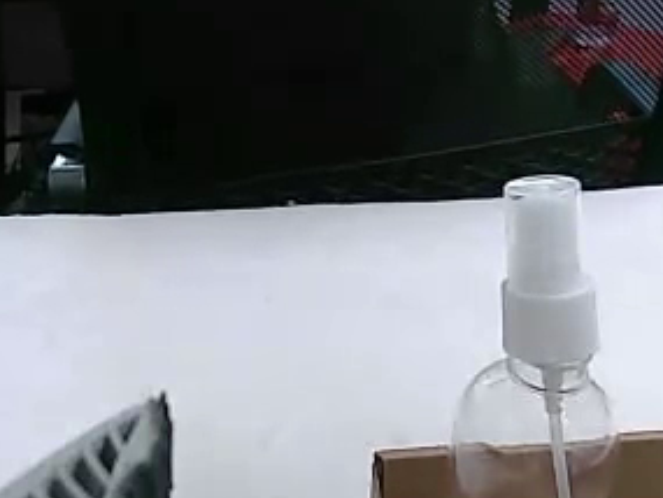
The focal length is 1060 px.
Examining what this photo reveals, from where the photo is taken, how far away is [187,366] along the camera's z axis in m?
0.50

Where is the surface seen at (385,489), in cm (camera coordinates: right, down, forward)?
(1.8, 8.4, 38.2)

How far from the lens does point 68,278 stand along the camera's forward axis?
0.55m

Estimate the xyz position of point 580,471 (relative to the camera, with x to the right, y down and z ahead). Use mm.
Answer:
(68, 61, 305)

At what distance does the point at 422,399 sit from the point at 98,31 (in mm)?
367

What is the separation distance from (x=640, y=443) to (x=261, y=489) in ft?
0.49

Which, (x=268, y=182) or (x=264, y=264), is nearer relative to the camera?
(x=264, y=264)

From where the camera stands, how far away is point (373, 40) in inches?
29.49

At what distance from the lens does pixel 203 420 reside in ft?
1.54

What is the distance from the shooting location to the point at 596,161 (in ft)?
2.79

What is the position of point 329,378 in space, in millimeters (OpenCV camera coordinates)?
(-1, 60, 501)

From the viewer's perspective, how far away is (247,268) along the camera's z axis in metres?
0.57

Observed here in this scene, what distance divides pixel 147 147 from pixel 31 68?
3.851 ft

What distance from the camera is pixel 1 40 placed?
1.83 meters

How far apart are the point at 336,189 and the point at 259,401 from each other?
367 millimetres

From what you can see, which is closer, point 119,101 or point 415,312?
point 415,312

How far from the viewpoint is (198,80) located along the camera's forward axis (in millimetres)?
749

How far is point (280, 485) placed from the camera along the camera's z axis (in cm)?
44.3

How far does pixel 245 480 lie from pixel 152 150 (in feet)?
1.30

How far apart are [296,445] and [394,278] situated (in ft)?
0.45

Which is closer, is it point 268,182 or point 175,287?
point 175,287
